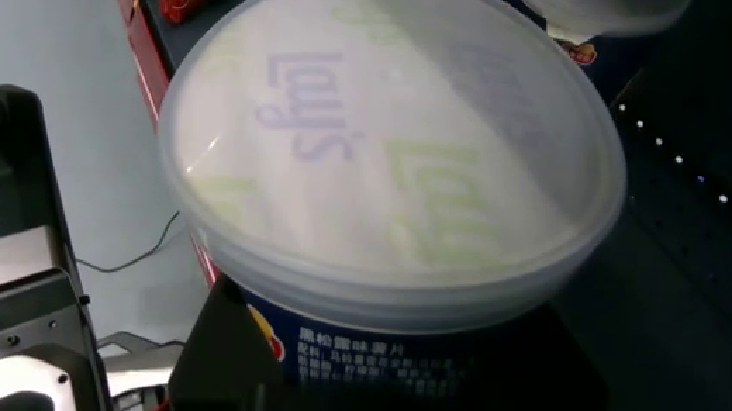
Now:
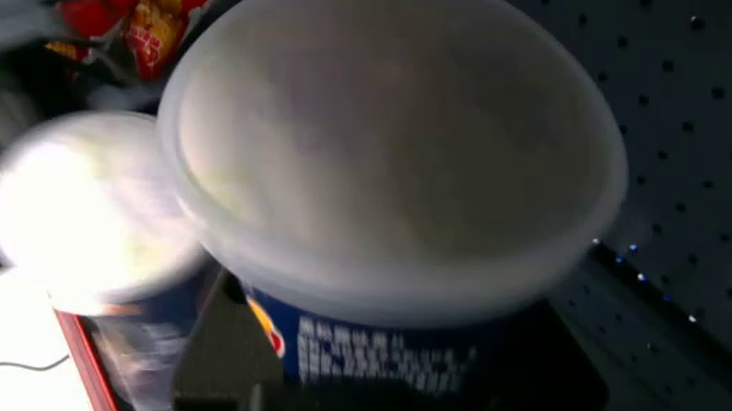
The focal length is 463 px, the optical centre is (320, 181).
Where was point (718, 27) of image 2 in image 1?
out of view
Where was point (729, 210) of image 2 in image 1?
out of view
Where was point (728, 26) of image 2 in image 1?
out of view
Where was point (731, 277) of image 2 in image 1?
out of view
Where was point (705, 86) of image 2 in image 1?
out of view
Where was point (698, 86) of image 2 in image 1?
out of view
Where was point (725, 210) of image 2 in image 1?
out of view
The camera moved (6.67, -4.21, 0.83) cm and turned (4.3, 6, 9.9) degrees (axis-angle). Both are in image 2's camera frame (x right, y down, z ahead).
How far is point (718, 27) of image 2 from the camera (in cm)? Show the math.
Match in image 1: out of view, so can't triangulate
Depth by eye ≈ 20.3 cm
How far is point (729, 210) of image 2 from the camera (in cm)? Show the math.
Match in image 1: out of view, so can't triangulate
Depth by eye ≈ 23.4 cm
